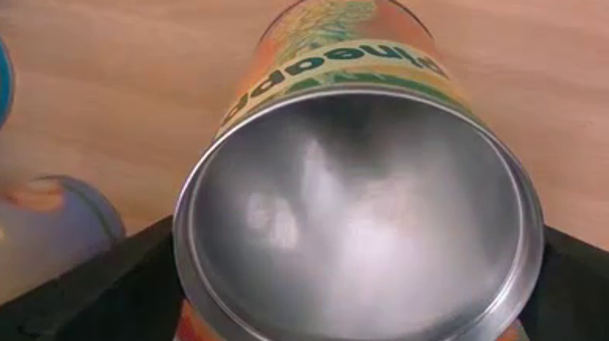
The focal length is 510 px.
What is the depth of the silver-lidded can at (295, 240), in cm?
9.3
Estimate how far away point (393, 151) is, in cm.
9.6
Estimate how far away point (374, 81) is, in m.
0.08
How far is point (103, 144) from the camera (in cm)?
22.7
